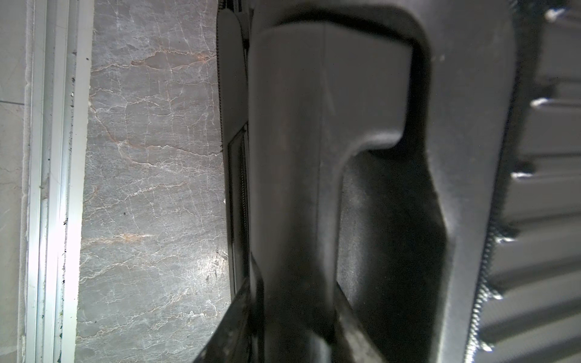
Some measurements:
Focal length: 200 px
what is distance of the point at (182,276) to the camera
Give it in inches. Roughly 10.1 inches.
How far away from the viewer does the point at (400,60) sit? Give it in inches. Roughly 2.4 inches.
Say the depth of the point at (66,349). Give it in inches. Roughly 9.4 inches.
